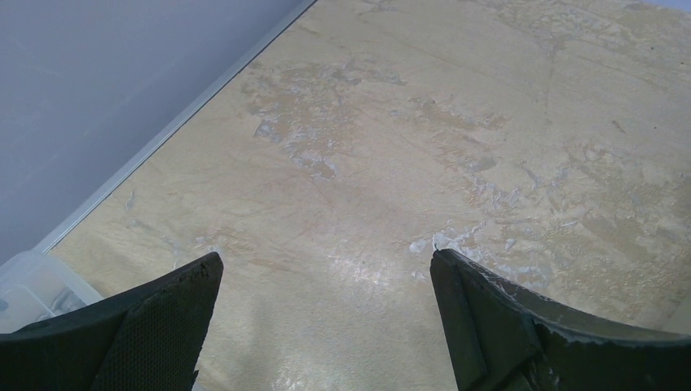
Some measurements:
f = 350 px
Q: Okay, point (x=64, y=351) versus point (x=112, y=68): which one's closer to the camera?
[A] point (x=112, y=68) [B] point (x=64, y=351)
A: [B] point (x=64, y=351)
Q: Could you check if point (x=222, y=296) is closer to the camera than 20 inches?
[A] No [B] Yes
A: [B] Yes
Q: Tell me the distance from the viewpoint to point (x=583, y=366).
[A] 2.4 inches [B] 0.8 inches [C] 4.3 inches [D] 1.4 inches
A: [A] 2.4 inches
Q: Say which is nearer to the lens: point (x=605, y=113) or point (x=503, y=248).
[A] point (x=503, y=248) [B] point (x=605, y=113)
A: [A] point (x=503, y=248)
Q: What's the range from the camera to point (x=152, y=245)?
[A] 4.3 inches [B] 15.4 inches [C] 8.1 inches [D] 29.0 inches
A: [C] 8.1 inches
